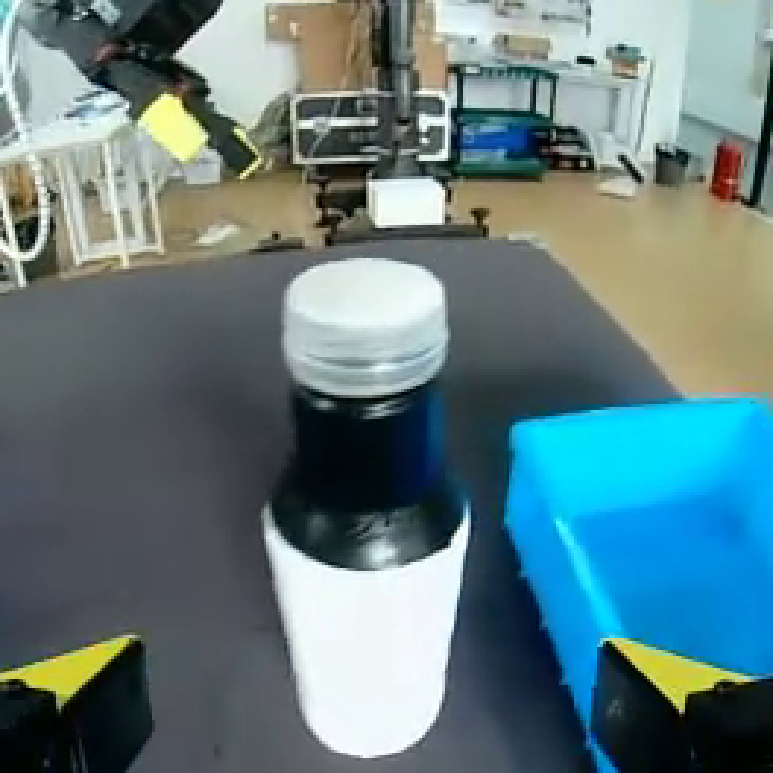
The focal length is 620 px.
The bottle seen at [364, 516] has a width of 6 cm.
